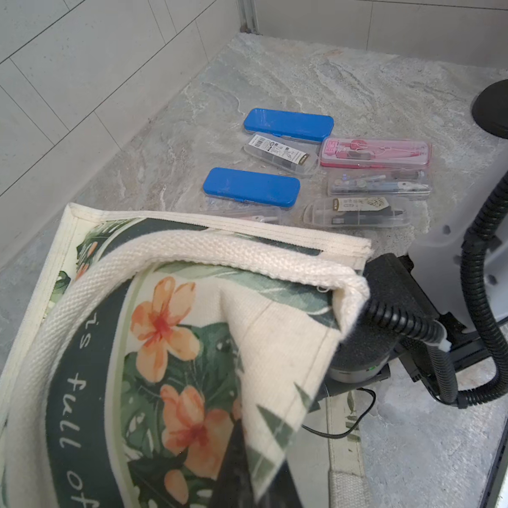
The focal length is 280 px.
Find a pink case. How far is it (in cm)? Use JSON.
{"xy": [344, 152], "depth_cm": 44.9}
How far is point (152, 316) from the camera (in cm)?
11.6
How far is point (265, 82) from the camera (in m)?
0.586
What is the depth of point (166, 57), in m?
0.605
